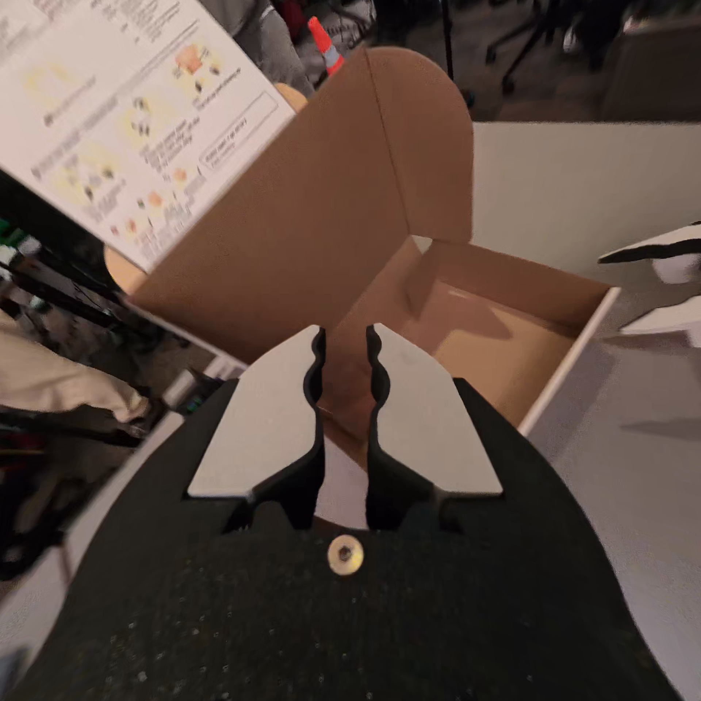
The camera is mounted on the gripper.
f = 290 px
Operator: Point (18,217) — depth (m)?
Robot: 1.095 meters.
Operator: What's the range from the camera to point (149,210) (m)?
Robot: 0.342 meters.
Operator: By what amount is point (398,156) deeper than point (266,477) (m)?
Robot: 0.276 meters.
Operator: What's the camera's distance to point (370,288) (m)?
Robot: 0.444 meters.
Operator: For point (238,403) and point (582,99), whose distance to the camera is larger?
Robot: Point (582,99).
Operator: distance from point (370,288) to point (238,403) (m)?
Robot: 0.381 meters.
